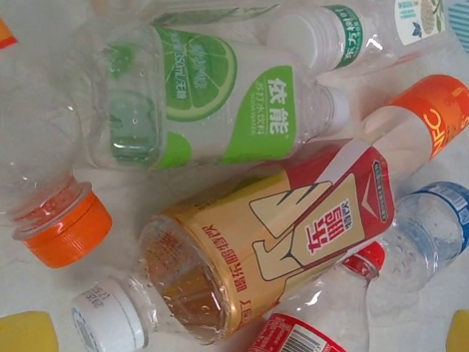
**Could you tell me the width of the orange cap at pixel (72,237)? Report lengths in inches. Reply in plain English.**
The physical width of the orange cap at pixel (72,237) comes out to 0.6 inches.

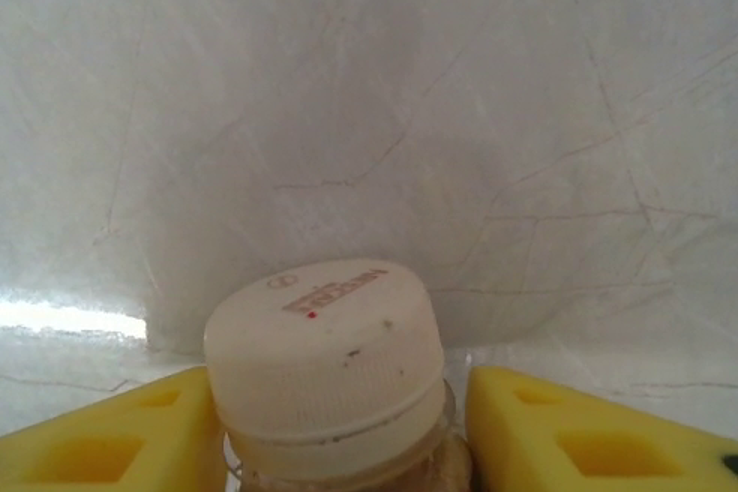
**Could you tell me the width of the white cap? Report lengths in inches. Reply in plain English.**
The physical width of the white cap comes out to 1.2 inches.

